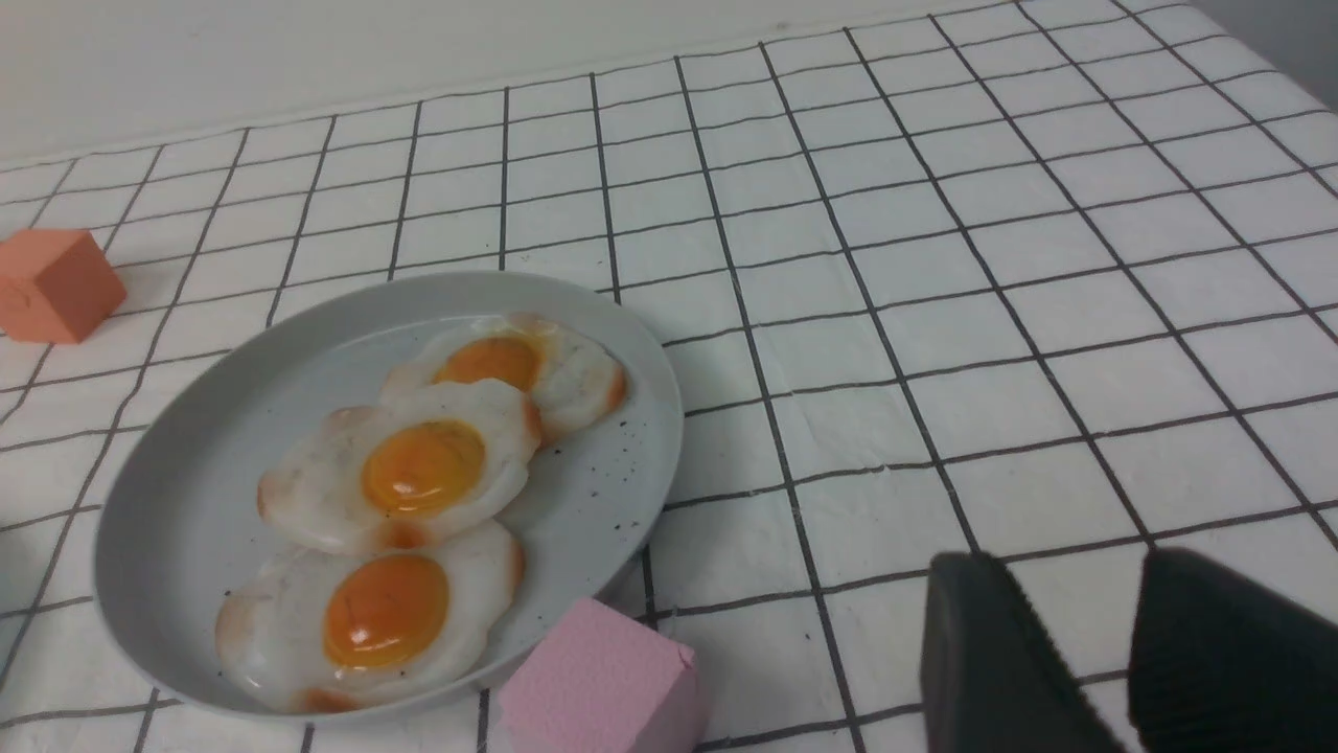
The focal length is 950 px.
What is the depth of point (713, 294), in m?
0.375
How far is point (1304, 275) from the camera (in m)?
0.343
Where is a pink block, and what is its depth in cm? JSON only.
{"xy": [597, 684], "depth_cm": 22.0}
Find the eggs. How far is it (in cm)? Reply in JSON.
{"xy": [417, 464], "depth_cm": 29.9}
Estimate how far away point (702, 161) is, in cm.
44.9
